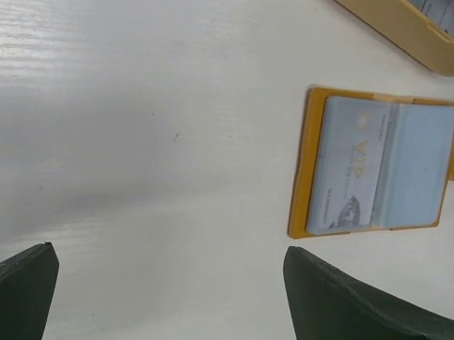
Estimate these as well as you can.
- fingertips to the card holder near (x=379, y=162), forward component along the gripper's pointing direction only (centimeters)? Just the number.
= 13.1
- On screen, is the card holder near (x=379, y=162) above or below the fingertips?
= above
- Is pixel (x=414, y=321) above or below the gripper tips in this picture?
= below
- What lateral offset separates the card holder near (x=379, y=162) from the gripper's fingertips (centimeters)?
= right 14.5
